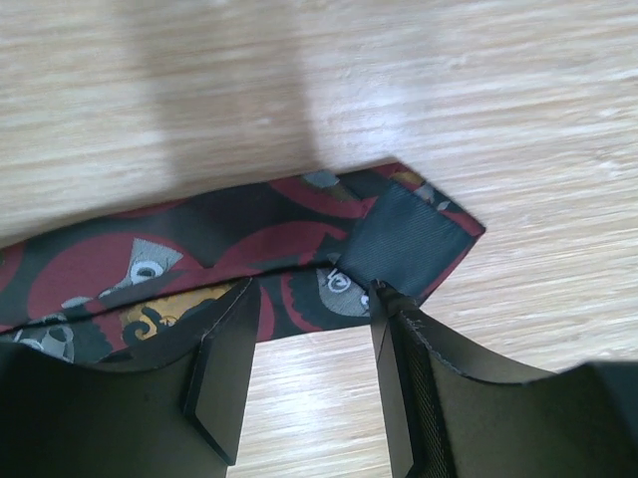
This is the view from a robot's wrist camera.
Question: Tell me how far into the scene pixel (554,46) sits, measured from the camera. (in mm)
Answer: 148

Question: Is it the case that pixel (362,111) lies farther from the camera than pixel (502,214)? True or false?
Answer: False.

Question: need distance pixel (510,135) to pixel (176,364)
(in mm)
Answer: 156

